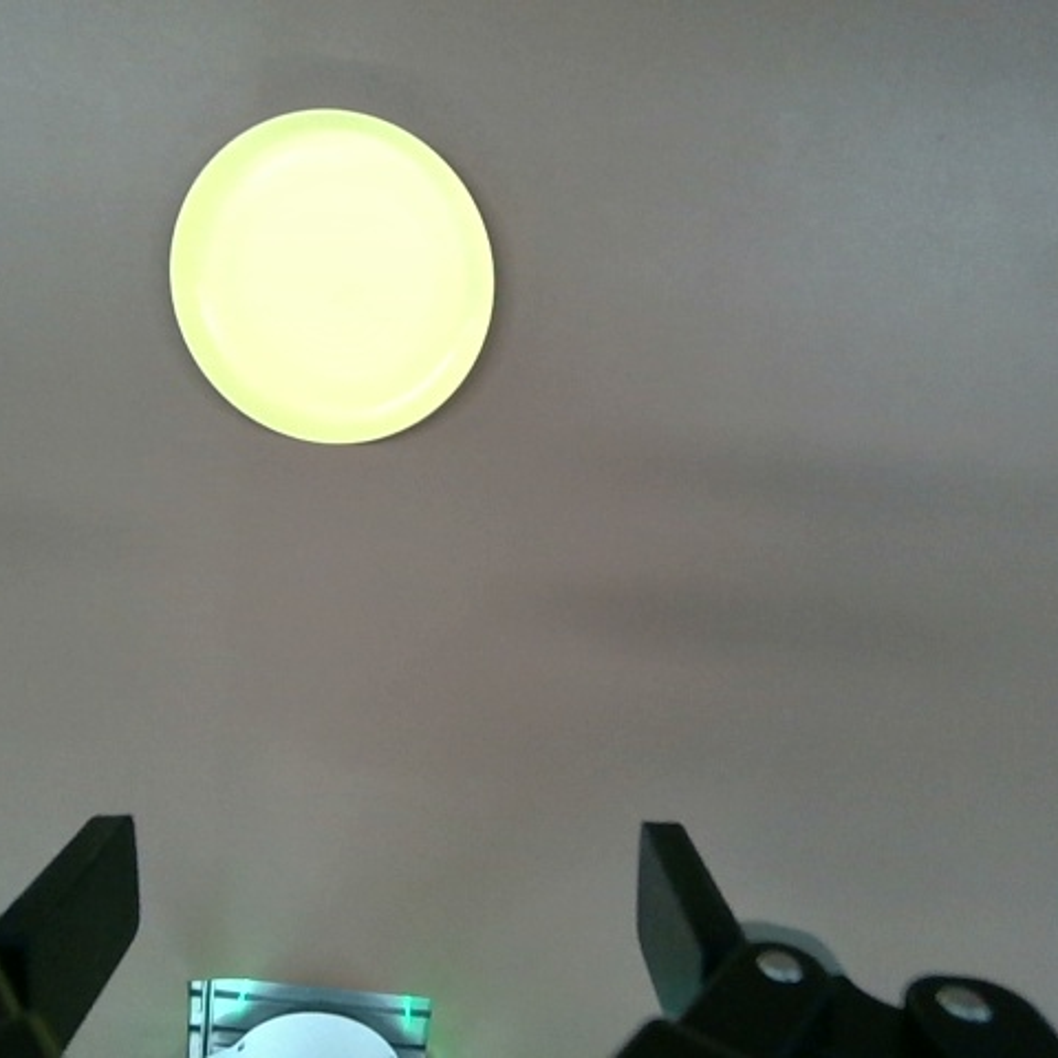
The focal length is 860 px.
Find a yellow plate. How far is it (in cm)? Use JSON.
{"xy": [331, 276], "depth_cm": 49.9}
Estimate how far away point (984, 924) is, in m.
0.660
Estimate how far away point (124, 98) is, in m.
0.471
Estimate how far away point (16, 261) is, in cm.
49.9
